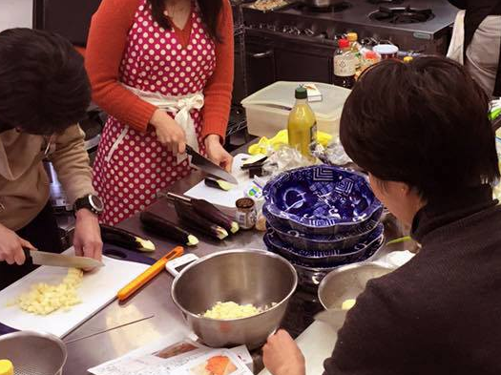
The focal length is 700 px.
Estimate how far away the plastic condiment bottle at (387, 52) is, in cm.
263.1
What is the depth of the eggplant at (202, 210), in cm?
183.3
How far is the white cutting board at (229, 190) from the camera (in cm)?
202.7
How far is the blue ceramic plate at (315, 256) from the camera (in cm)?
156.2
